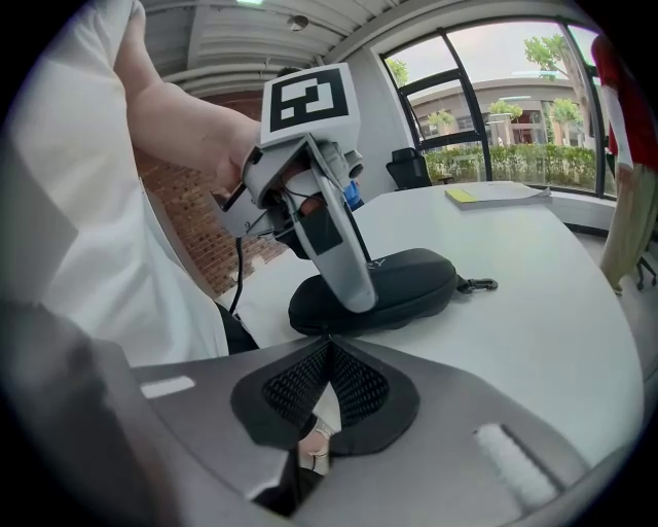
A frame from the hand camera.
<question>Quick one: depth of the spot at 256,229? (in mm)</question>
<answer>126 millimeters</answer>
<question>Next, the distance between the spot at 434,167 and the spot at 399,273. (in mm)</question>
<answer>2472 millimeters</answer>
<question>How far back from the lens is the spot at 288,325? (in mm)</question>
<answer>197 millimeters</answer>
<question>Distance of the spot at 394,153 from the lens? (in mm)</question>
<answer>1622 millimeters</answer>
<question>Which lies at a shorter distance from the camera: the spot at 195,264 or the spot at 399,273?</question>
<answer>The spot at 399,273</answer>
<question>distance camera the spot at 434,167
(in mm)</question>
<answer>1715 millimeters</answer>
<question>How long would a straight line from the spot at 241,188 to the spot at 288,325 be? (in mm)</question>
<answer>171 millimeters</answer>
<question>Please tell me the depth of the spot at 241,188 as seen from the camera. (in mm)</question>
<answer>108 millimeters</answer>
